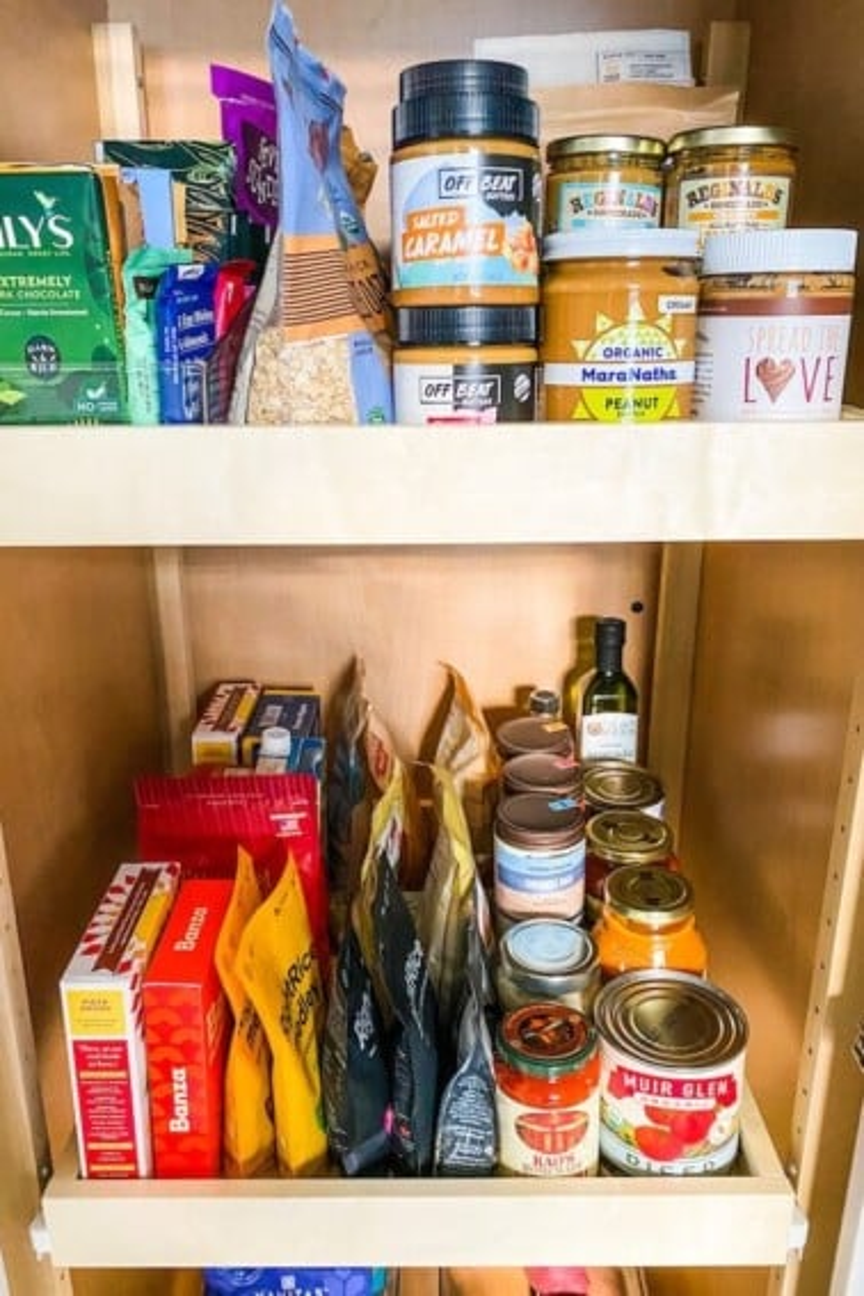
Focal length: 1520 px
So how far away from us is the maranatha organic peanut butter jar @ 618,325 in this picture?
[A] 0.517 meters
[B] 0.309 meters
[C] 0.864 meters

[C]

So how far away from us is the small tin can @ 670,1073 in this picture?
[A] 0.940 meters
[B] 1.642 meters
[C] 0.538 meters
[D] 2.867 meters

[A]

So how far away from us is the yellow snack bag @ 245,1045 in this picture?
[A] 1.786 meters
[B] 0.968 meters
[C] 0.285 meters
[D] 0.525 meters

[B]

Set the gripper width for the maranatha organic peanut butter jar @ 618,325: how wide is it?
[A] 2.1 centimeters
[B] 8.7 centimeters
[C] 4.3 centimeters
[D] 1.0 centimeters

[B]

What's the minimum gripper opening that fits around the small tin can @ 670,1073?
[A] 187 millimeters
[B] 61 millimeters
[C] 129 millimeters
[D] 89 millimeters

[D]

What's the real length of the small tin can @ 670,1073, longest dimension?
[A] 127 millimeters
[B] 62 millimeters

[A]

